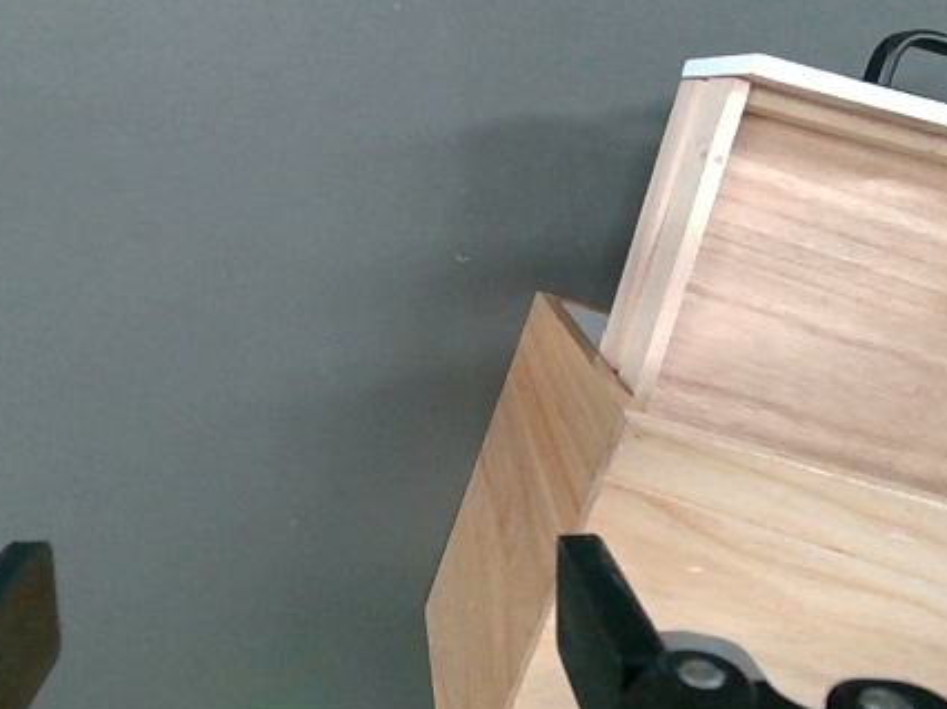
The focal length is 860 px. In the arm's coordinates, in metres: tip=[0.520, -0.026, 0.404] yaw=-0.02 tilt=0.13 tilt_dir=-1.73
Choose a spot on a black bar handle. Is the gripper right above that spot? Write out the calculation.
Black bar handle: at (939, 43)
Where the gripper would land: (360, 226)
Offset right in the image ≈ 0.272 m
Offset up in the image ≈ 0.108 m
Image right, in the arm's axes = (cos(yaw), sin(yaw)) = (cos(-0.02), sin(-0.02)) = (1.000, -0.020)
Image up, in the arm's axes = (-sin(yaw), cos(yaw)) = (0.020, 1.000)
Move = offset right · image right + offset up · image up = 0.272 · (1.000, -0.020) + 0.108 · (0.020, 1.000) = (0.274, 0.103) m
New position = tip + move = (0.520, -0.026) + (0.274, 0.103) = (0.794, 0.077) m
Distance to move = √(0.274² + 0.103²) = 0.293 m
Lined up (within 0.02 m)? 0.293 ≥ 0.02, so no
